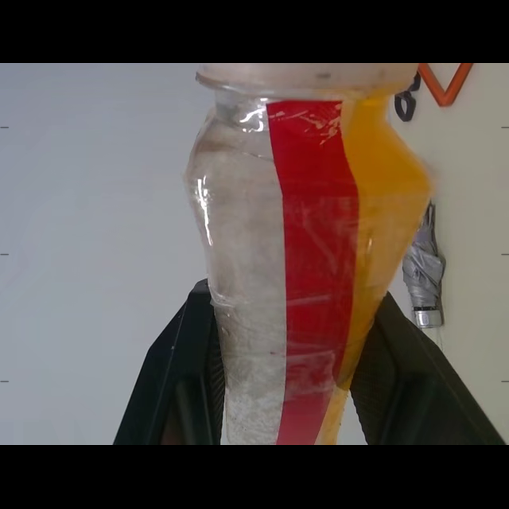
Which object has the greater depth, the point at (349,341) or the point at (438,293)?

The point at (438,293).

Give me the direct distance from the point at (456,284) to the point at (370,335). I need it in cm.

Approximately 41.1 cm.

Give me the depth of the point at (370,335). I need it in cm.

Approximately 6.7 cm.

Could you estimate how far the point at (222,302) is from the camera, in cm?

Approximately 6.7 cm.

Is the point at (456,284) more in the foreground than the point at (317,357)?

No.

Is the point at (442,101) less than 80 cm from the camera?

Yes.

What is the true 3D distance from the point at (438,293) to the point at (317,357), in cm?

Approximately 44.7 cm.

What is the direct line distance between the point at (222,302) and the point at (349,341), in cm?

Approximately 2.8 cm.

